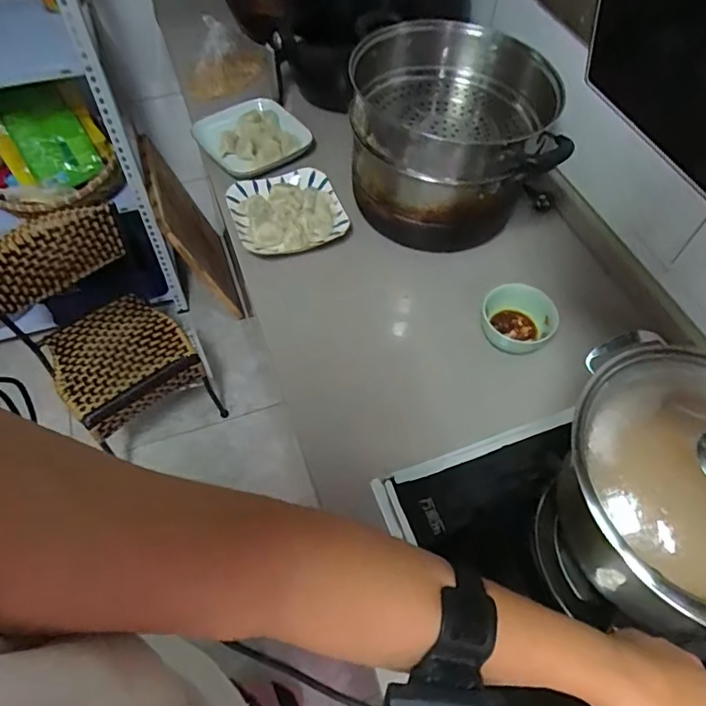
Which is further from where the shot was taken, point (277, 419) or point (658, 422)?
point (277, 419)

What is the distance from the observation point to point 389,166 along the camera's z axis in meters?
0.785

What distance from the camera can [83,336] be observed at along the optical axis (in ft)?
4.361

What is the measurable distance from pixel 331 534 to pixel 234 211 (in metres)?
0.716

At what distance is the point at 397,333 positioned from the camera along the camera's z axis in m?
1.118

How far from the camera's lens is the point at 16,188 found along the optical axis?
49.15 inches

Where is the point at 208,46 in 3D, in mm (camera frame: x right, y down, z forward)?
(-292, -619, 1069)

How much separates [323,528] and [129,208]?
1.264 meters

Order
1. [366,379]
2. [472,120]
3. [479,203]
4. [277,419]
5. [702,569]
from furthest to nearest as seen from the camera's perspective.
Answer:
[277,419] > [366,379] > [472,120] > [479,203] > [702,569]

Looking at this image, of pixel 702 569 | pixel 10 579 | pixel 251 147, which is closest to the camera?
pixel 10 579

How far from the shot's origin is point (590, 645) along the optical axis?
33.7cm

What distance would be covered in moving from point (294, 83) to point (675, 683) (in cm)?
112.9

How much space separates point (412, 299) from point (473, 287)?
11.8 cm

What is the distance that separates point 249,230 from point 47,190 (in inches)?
27.91

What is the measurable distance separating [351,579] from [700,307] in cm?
70.2

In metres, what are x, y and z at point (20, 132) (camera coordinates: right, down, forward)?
(-0.774, -0.514, 1.233)

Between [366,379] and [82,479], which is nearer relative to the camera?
[82,479]

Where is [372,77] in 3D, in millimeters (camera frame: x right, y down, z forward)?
(32, -441, 849)

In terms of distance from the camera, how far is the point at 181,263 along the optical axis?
152.4 cm

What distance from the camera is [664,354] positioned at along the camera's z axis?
54.1 cm

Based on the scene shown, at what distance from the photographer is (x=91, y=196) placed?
1.276 m

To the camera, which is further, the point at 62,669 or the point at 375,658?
the point at 375,658

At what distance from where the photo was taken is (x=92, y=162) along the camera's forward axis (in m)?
1.302
